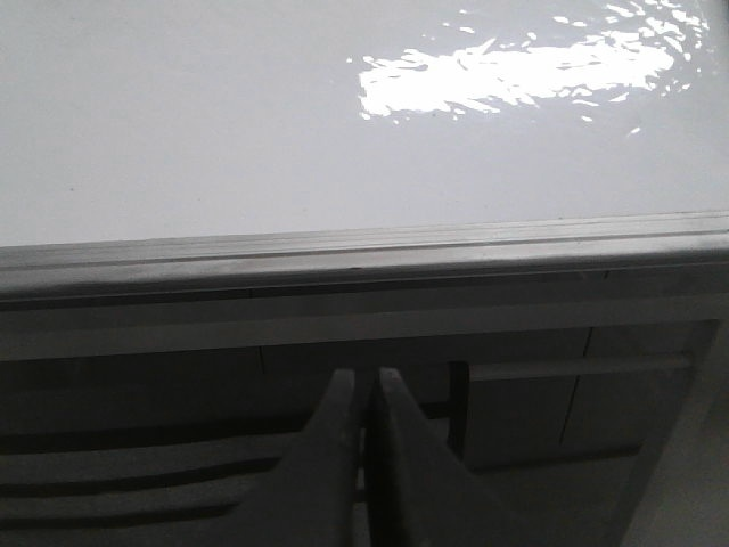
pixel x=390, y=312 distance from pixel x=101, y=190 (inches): 6
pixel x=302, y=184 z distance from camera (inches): 10
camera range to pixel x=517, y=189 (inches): 10
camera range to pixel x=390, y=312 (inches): 11
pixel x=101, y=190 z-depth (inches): 10
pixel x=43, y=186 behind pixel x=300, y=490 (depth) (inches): 7
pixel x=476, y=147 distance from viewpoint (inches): 10
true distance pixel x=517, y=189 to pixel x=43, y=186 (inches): 8
